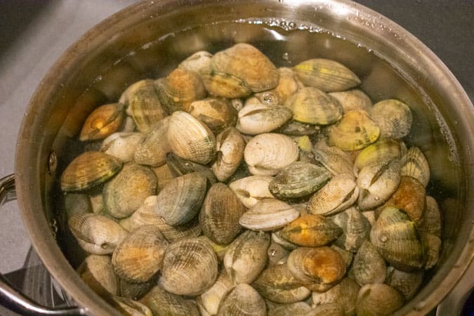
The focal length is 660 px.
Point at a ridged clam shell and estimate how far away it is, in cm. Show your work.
Pixel: (326, 74)
Opposite edges: (293, 68), (360, 81)
Apparent size = sqrt((360 - 293)^2 + (81 - 68)^2) = 68 px
Physical size ≈ 4.6 cm
Distance from the camera = focal length * physical size / apparent size = 660 * 4.6 / 68 = 44.6 cm
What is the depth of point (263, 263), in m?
0.383
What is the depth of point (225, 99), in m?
0.434
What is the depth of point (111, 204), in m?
0.400
